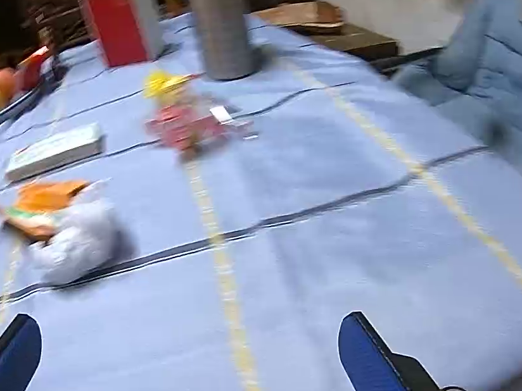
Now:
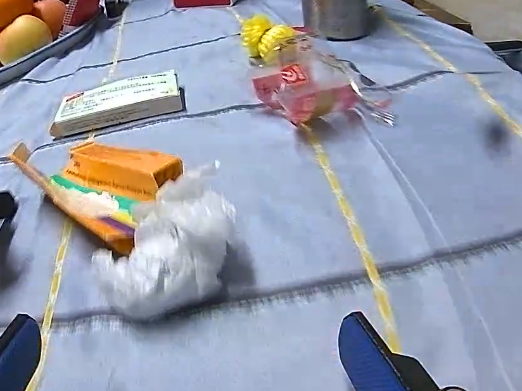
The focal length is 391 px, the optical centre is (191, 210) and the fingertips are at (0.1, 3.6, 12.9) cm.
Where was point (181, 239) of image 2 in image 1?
[81, 228]
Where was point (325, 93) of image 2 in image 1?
[192, 124]
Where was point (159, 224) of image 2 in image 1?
[69, 221]
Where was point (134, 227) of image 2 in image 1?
[57, 227]
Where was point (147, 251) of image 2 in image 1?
[60, 237]
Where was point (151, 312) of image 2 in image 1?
[67, 277]
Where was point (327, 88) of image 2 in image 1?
[193, 120]
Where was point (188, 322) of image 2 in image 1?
[92, 283]
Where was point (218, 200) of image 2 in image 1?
[105, 201]
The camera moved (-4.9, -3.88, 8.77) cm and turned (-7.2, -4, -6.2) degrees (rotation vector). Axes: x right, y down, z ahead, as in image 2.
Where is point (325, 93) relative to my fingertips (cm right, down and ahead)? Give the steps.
In image 1: (192, 124)
Lens distortion: too large to triangulate
Estimated depth ~ 22.6 cm
Right of the camera ~ 8.4 cm
Down from the camera ~ -7.3 cm
From the fingertips = (right, down, depth) - fingertips = (8.4, -7.3, 22.6) - (0.1, 3.6, 12.9) = (8.3, -10.9, 9.7) cm
Would closing now pinch that exact spot? no
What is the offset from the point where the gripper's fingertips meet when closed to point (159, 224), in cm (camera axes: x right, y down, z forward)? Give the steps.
In image 1: (69, 221)
Lens distortion: small
With the camera's turn undone = (69, 221) rotated by (7.2, 4, 6.2) degrees = (100, 160)
Parallax in y = 160 - 224 = -64 px
Pixels from centre = 160 - 210 = -50 px
Depth = (focal length * move down - pixels from centre * move ahead) / parallax = (391 * (-3.88) - (-50) * 8.77) / (-64) = (-1517.08 - (-438.5)) / (-64) = -1078.58 / (-64) = 16.9 cm
Right of the camera = (x - centre x) * depth / focal length = (159 - 191) * 16.9 / 391 = -1.4 cm
Down from the camera = (y - centre y) * depth / focal length = (224 - 210) * 16.9 / 391 = 0.6 cm
From the fingertips = (right, down, depth) - fingertips = (-1.4, 0.6, 16.9) - (0.1, 3.6, 12.9) = (-1.5, -3.0, 4.0) cm
Would closing now pinch that exact spot? no
